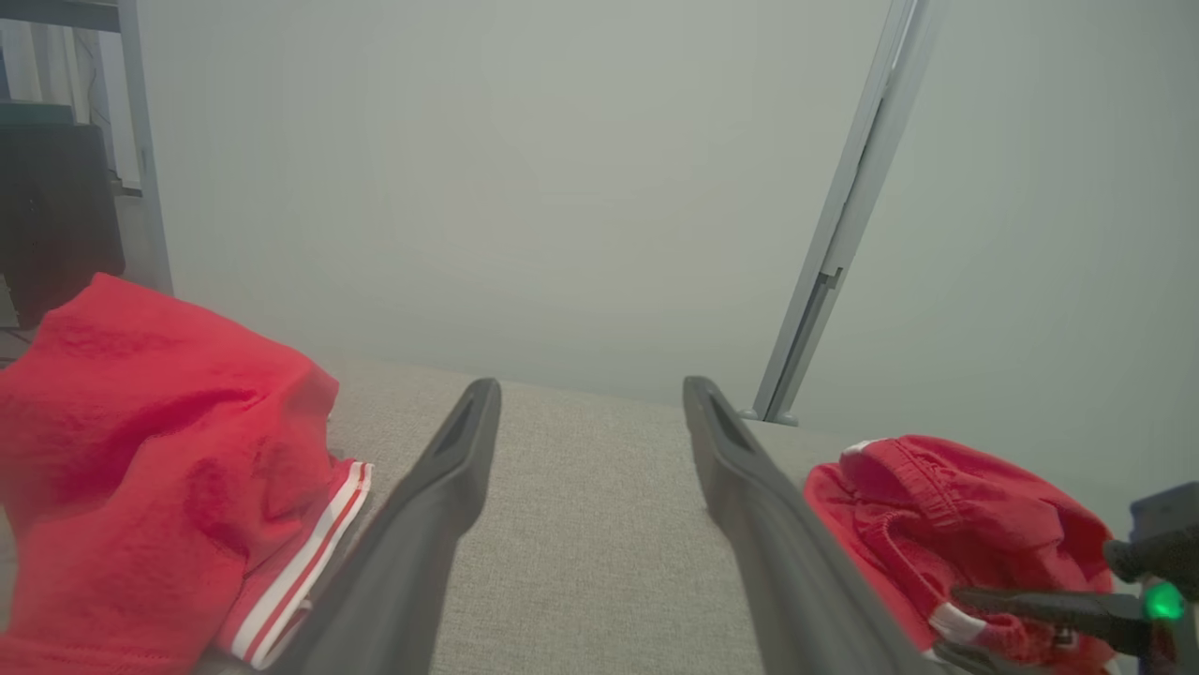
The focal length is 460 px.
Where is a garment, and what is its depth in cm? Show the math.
Pixel: (937, 507)
Opposite edges: (947, 637), (980, 452)
Size in the image = √((980 - 947)² + (637 - 452)²) = 188 px
Physical size ≈ 10.6 cm
Depth = focal length · physical size / size in the image = 460 · 10.6 / 188 = 25.9 cm
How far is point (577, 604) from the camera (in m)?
0.237
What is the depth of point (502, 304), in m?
0.713
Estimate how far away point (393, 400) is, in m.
0.395
